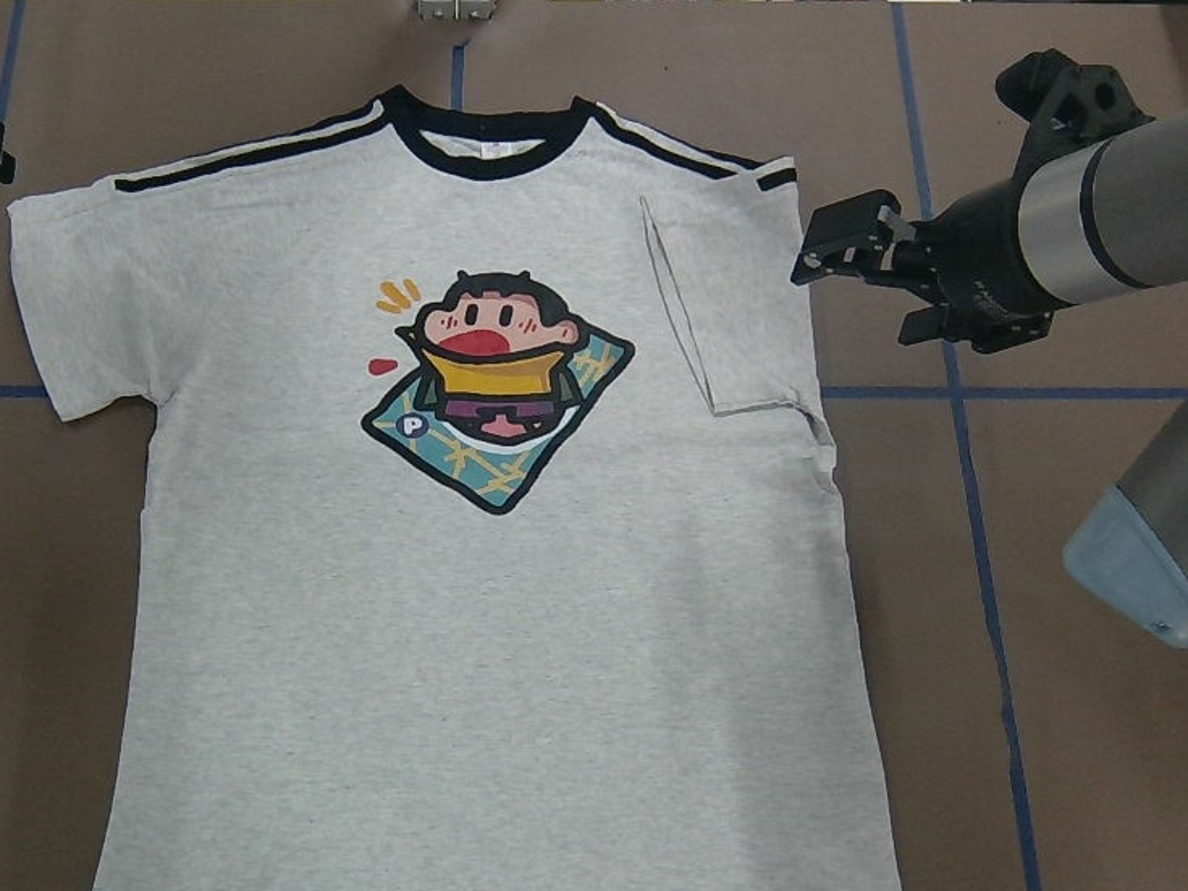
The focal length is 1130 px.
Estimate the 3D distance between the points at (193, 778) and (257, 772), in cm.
4.5
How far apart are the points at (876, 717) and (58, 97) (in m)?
0.85
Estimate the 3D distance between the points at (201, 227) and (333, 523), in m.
0.29
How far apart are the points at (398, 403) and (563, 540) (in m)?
0.17
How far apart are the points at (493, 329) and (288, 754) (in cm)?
37.2
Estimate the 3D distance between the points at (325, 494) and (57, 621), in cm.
21.6
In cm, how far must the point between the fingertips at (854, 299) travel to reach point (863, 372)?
17.4
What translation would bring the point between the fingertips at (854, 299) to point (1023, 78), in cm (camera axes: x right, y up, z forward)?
4.2, 8.8, -14.6
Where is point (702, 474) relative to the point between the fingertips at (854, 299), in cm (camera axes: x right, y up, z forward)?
-7.6, -10.9, 12.7
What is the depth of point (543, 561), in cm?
85.0
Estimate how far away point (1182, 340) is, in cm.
92.9
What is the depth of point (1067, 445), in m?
0.89
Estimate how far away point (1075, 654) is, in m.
0.83
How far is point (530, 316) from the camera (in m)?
0.92
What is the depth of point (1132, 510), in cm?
54.3
